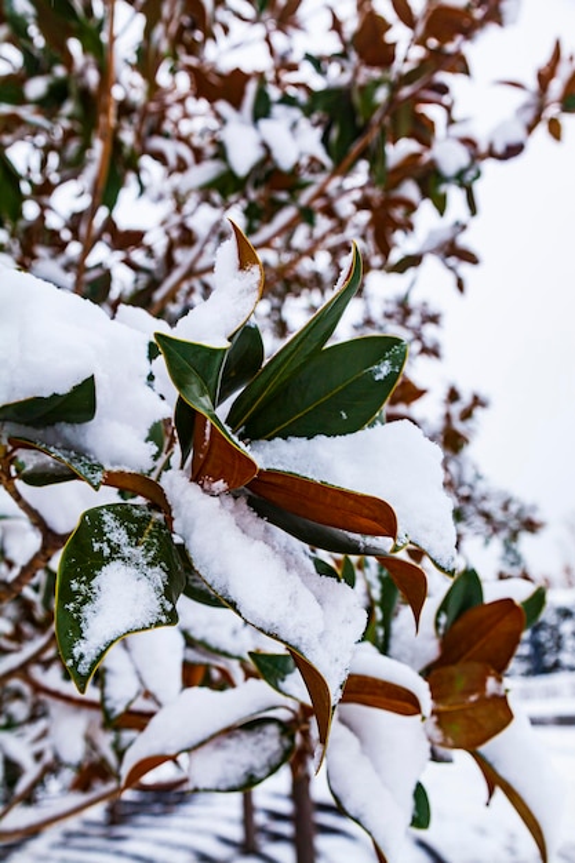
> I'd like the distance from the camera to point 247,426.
70.3 centimeters.
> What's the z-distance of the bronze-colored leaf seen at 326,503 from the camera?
63.6 centimeters.
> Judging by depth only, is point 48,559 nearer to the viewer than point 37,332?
No.
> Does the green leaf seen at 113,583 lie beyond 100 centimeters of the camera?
No.
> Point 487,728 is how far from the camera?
86.7 centimeters.
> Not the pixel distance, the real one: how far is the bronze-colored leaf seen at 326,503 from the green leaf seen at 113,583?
14.0 centimeters.
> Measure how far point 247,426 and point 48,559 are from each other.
23.5 centimeters.
